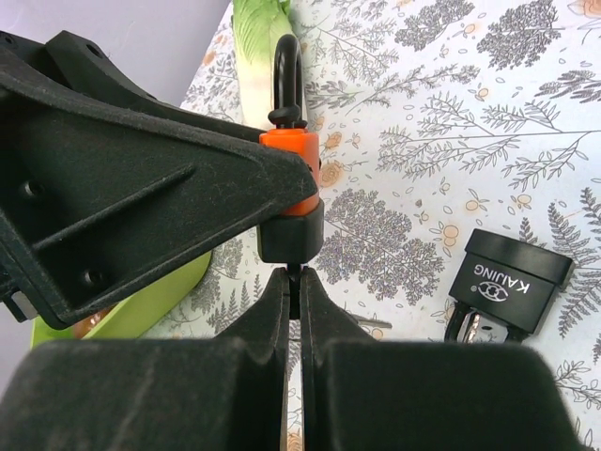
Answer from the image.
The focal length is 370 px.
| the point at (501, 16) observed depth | 0.304 meters. |
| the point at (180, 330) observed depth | 0.447 meters. |
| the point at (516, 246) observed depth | 0.215 meters. |
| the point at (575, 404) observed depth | 0.198 meters. |
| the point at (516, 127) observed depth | 0.267 meters. |
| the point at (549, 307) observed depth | 0.211 meters. |
